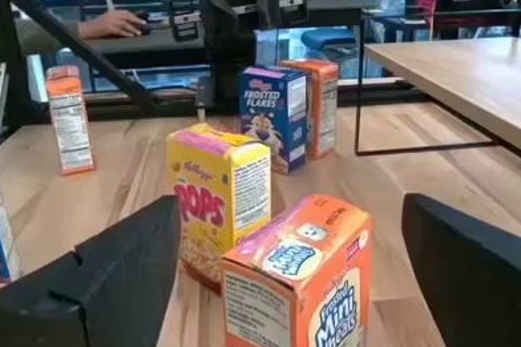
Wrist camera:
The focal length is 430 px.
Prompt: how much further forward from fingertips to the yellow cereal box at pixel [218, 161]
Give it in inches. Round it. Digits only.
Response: 7

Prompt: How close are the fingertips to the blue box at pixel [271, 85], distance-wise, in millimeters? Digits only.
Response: 398

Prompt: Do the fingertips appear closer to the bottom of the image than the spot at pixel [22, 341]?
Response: no

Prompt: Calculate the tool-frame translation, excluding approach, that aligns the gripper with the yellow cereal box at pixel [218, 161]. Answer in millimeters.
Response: left 36, down 63

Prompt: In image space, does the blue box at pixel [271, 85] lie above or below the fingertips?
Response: above

